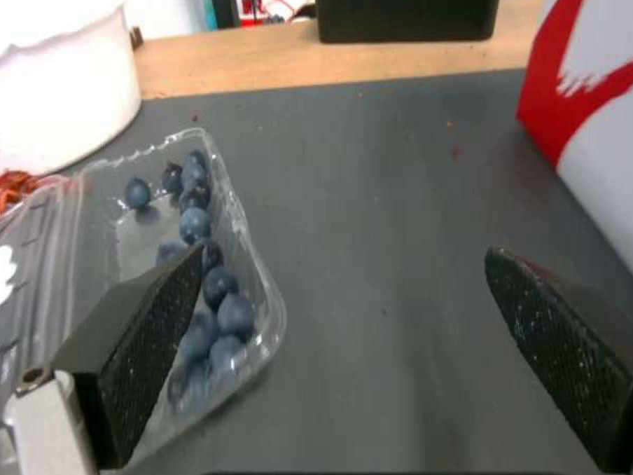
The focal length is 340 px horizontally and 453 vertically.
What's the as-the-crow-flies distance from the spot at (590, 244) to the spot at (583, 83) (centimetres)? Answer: approx 6.9 cm
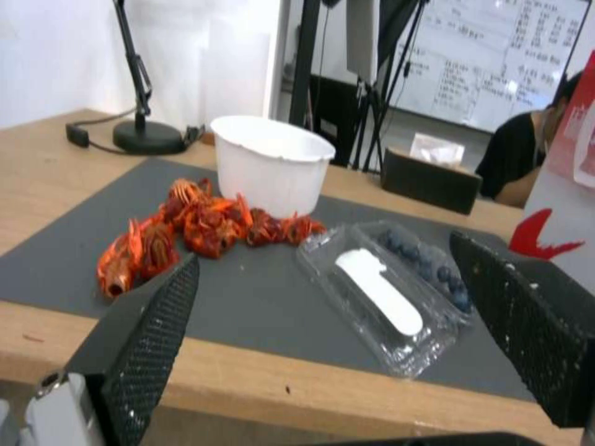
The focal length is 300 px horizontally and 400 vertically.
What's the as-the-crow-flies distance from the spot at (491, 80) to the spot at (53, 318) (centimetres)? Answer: approx 301.8 cm
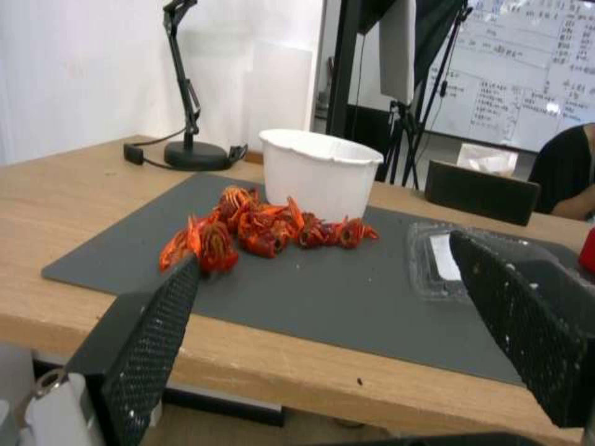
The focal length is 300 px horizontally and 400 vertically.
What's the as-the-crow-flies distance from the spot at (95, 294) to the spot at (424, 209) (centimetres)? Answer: approx 63.3 cm
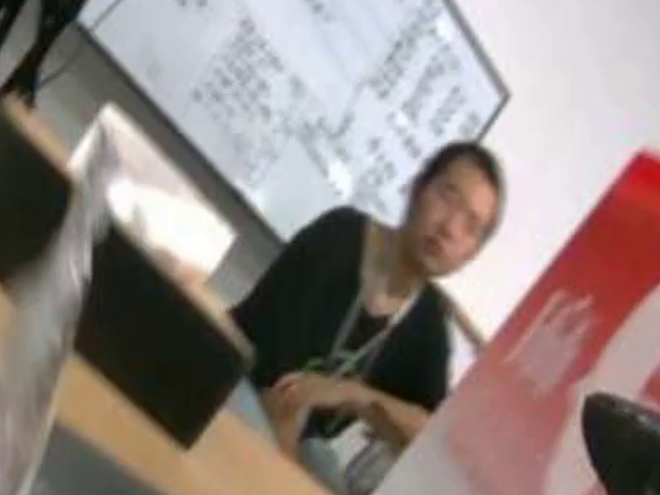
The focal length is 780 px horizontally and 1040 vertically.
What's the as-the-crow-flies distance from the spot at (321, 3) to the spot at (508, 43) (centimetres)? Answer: approx 76.4 cm
